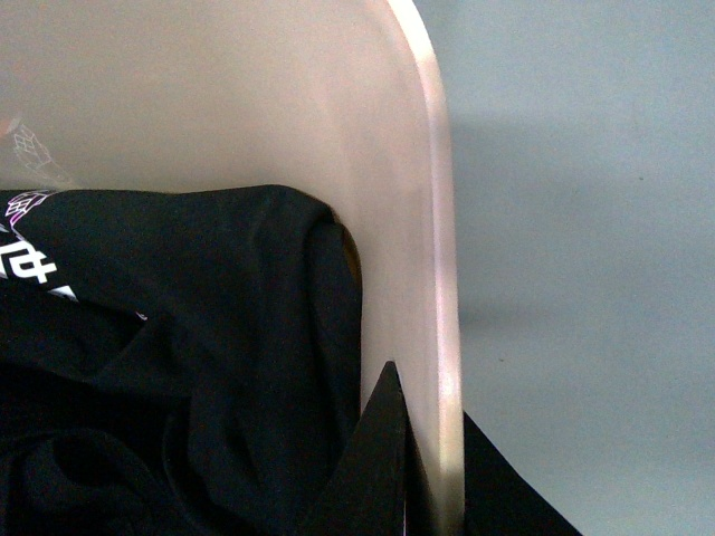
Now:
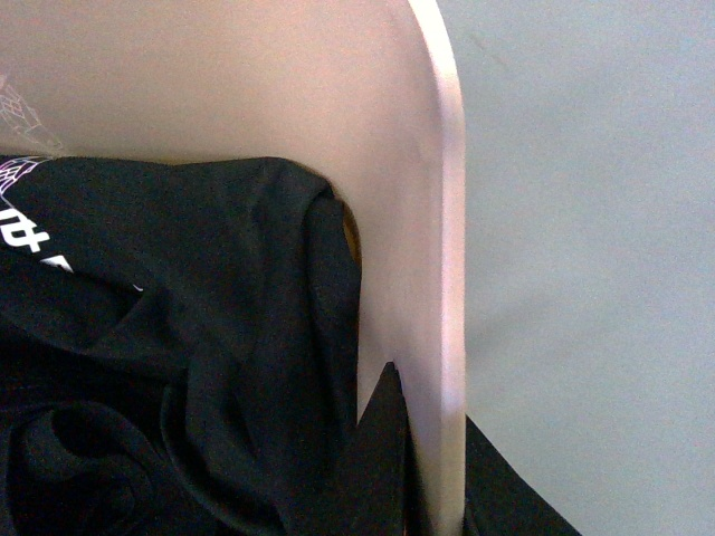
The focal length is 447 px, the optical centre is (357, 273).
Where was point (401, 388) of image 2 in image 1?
on the gripper
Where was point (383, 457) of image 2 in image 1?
on the gripper
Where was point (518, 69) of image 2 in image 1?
[518, 33]
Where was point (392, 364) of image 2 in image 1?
on the gripper
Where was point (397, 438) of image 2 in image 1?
on the gripper
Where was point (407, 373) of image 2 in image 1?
on the gripper
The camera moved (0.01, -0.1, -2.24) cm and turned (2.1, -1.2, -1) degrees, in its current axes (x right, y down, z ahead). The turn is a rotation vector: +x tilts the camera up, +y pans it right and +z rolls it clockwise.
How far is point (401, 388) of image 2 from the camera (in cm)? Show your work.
In image 1: it moves with the camera, so can't triangulate
Depth ≈ 8.5 cm
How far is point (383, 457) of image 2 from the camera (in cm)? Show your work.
In image 1: it moves with the camera, so can't triangulate
Depth ≈ 6.8 cm
